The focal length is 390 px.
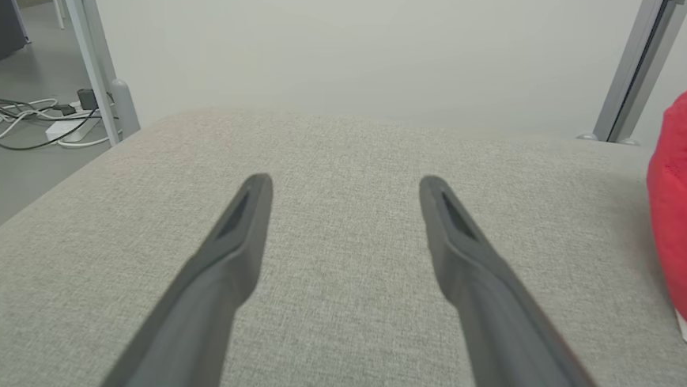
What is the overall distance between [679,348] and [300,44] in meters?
0.681

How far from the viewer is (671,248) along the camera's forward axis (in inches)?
8.44

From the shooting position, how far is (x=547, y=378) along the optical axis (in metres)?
0.057

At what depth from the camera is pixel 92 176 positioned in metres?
0.357

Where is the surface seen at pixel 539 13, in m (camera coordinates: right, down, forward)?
(0.311, -0.286, 0.578)

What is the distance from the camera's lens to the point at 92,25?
826 mm

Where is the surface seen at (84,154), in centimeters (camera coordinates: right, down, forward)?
(-77.0, -11.6, 115.4)

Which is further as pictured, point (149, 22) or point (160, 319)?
point (149, 22)

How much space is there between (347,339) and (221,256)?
0.478ft

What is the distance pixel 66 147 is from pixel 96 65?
0.404 metres

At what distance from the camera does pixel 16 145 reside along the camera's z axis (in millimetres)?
1200

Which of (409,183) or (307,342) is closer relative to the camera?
(307,342)

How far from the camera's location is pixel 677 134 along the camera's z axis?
0.757 ft

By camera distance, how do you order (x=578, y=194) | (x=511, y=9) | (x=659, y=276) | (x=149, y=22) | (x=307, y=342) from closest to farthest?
(x=307, y=342) < (x=659, y=276) < (x=578, y=194) < (x=511, y=9) < (x=149, y=22)

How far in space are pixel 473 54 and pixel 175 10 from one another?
578mm

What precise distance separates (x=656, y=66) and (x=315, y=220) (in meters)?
0.644

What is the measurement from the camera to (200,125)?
1.434 ft

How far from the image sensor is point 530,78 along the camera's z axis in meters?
0.640

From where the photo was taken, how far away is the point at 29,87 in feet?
5.016

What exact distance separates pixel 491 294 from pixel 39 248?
0.315m

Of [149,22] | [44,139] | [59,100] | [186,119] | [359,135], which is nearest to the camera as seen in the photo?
[359,135]

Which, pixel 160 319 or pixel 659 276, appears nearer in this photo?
pixel 160 319

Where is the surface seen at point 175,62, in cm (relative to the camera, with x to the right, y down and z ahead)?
(-35.8, -27.8, 80.8)
